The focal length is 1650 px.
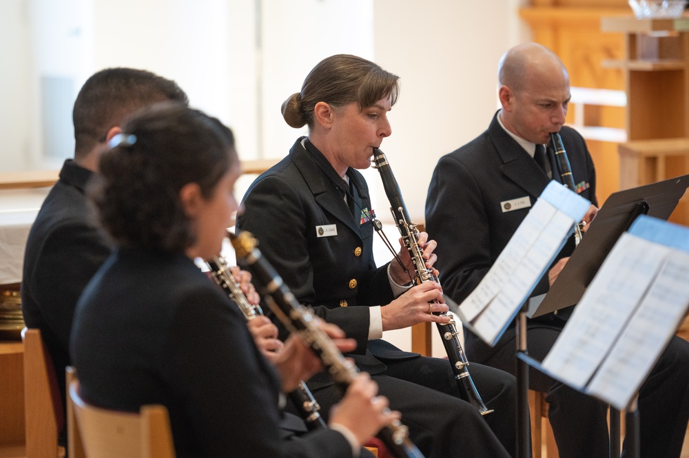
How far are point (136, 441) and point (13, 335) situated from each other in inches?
97.0

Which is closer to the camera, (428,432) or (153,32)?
(428,432)

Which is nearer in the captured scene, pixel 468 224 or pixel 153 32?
pixel 468 224

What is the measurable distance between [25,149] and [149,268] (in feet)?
31.9

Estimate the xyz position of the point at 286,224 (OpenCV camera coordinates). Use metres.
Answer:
(-0.15, -0.01, 4.14)

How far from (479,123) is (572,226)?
10.0 m

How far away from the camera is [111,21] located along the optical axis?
11.5 meters

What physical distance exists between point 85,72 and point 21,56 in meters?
0.53

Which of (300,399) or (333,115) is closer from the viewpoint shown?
(300,399)

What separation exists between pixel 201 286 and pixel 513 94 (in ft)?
10.4

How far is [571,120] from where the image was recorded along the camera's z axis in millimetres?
12531

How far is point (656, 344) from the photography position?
2.57 meters

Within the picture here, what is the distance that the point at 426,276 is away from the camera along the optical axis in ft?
14.2

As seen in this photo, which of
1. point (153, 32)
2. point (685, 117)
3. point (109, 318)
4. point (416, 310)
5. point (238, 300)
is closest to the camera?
point (109, 318)

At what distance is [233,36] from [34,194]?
75.2 inches

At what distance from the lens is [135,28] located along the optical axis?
11.7m

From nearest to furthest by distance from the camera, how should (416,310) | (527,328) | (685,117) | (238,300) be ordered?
(238,300), (416,310), (527,328), (685,117)

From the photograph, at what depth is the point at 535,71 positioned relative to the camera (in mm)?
5469

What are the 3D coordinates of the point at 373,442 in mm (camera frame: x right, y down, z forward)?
(70, 511, 3951)

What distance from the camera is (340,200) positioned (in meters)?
4.45

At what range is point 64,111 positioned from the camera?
1212cm

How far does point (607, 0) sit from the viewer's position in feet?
38.1

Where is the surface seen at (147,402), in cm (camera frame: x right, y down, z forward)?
(-30, 26, 251)
